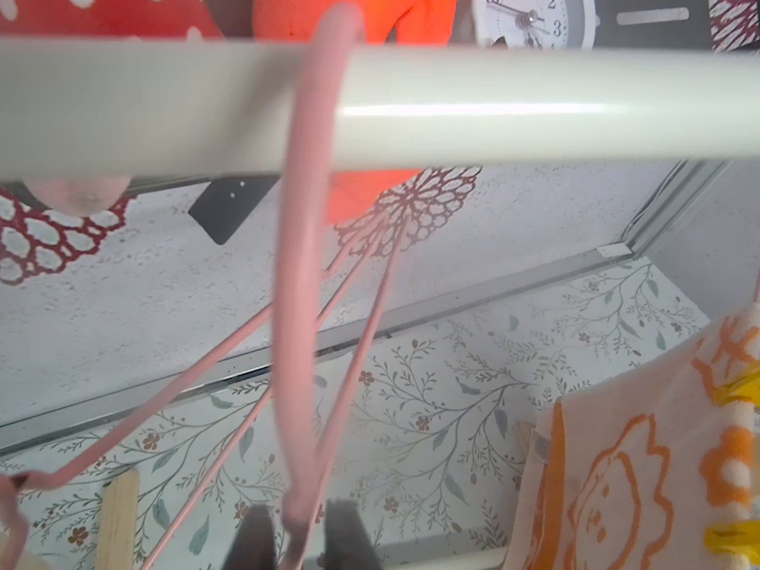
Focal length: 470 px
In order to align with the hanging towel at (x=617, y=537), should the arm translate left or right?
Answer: Hmm, right.
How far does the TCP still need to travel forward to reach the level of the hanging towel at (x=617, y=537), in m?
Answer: Close to 0.153 metres.
